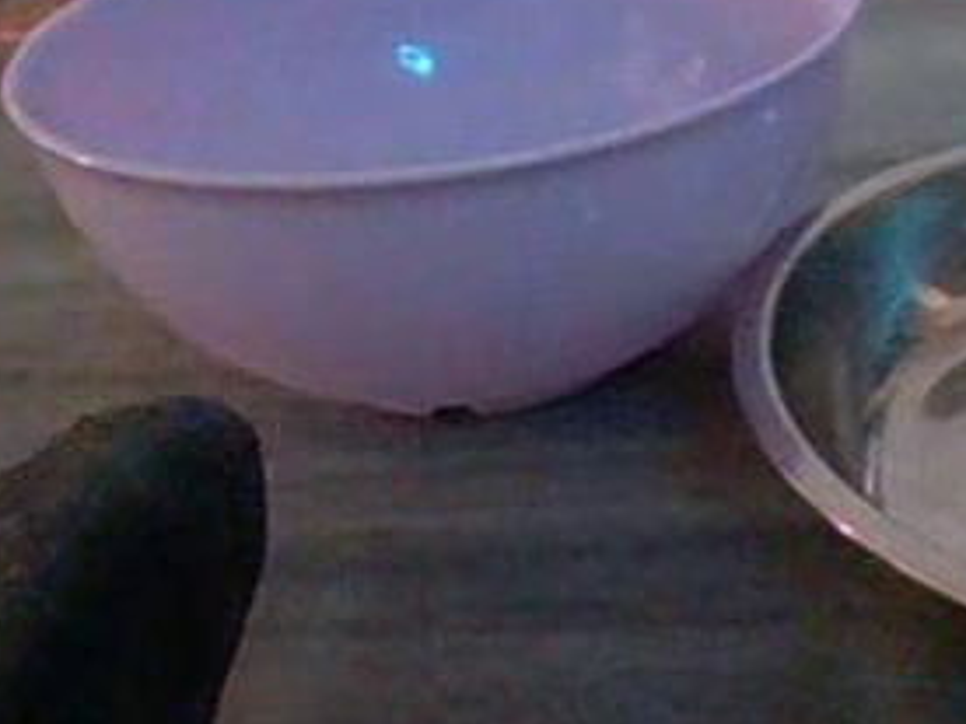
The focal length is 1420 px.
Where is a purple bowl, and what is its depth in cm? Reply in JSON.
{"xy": [435, 134], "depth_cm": 31.5}
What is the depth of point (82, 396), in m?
0.278
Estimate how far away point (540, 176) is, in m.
0.191
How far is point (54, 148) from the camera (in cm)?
20.9
